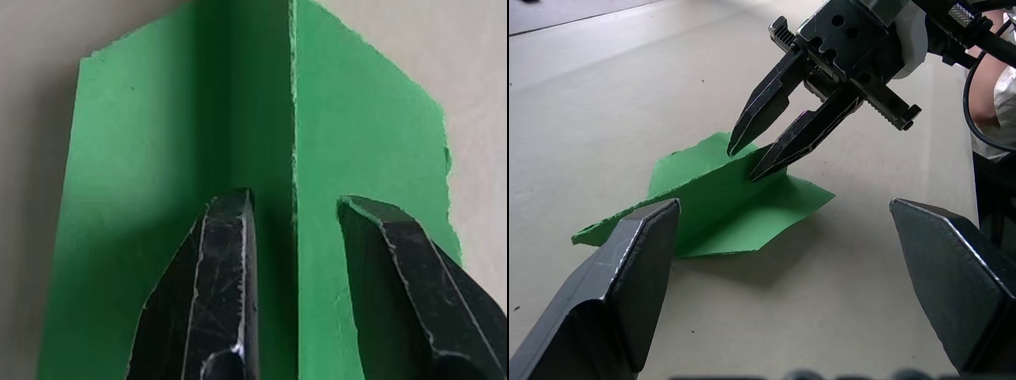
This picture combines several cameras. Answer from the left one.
<question>From the camera's point of view, is pixel 163,36 more than 20 centimeters away? Return a boolean.</question>
<answer>false</answer>
<question>From the camera, how far is pixel 194,98 (centimeters)?</question>
<answer>Estimated at 12.5 centimeters.</answer>
<question>please estimate depth for pixel 82,16
In centimeters, please.</question>
<answer>Approximately 13.8 centimeters.</answer>
